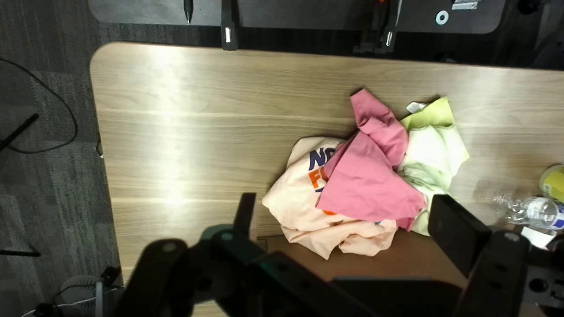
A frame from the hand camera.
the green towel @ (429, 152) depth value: 23.0in
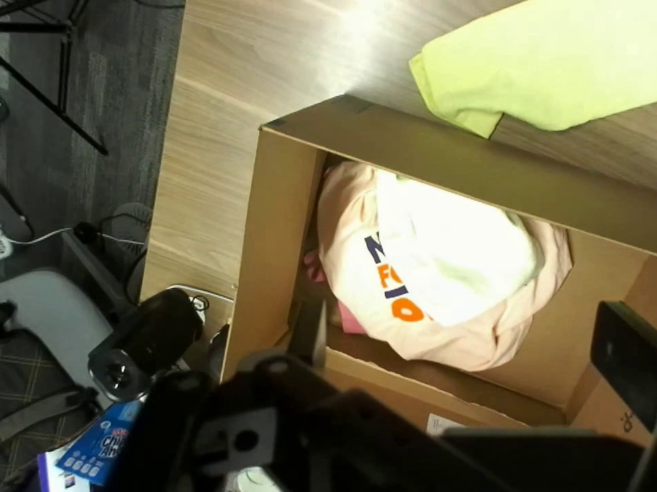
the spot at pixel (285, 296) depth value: 28.0in
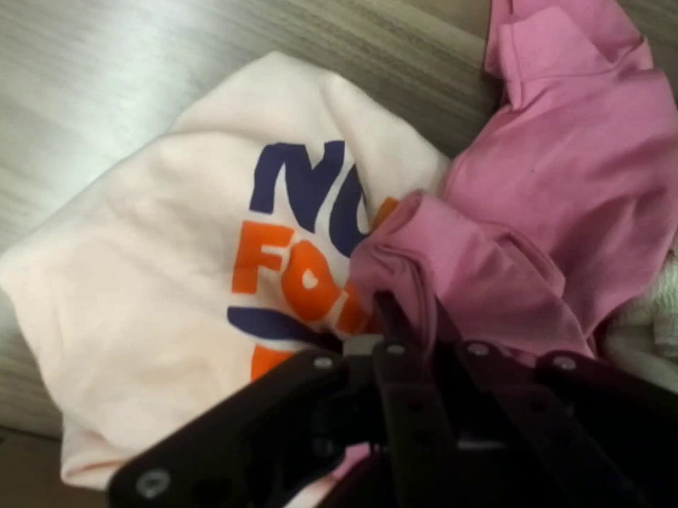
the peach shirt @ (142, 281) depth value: 7.6in
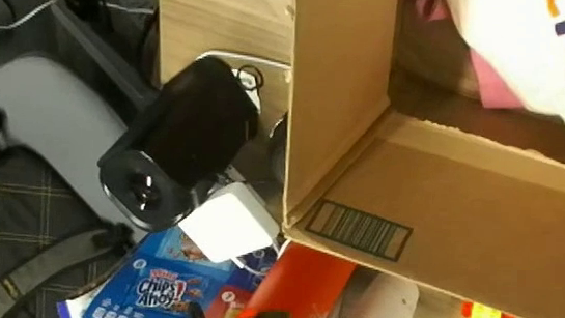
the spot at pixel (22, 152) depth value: 57.8in
